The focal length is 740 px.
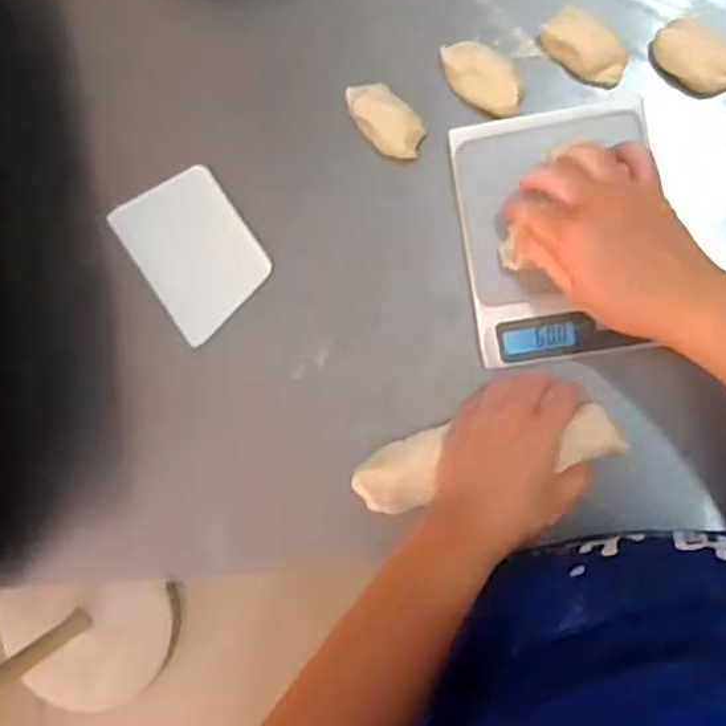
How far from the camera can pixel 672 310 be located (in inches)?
16.23

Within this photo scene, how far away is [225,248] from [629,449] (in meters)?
0.358

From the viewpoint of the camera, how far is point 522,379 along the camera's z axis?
54.1 centimetres

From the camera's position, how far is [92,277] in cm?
82.4

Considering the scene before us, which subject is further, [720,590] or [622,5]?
[622,5]

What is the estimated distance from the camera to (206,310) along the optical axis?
0.623 meters

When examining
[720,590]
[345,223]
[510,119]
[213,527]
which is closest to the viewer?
[720,590]

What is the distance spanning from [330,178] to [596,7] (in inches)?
9.88

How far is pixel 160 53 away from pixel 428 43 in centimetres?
25.0

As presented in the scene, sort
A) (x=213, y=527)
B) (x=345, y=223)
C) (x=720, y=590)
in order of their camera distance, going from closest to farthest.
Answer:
1. (x=720, y=590)
2. (x=345, y=223)
3. (x=213, y=527)

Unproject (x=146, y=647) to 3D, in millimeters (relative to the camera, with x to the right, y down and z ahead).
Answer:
(-411, 546, 1588)

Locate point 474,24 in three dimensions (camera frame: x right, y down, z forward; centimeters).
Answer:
(8.8, -26.8, 55.6)

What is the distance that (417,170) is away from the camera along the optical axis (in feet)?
1.883

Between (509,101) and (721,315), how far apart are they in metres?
0.236

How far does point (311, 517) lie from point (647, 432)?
110.9cm

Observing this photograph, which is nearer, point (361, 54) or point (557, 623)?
point (557, 623)

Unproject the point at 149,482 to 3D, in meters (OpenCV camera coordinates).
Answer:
(-0.403, 0.223, 1.533)

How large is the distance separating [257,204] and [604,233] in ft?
0.981

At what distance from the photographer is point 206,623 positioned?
1585 millimetres

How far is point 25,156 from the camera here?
769 millimetres

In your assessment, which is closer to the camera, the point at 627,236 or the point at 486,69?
the point at 627,236

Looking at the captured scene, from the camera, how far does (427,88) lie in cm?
56.9

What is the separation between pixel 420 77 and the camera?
570 millimetres
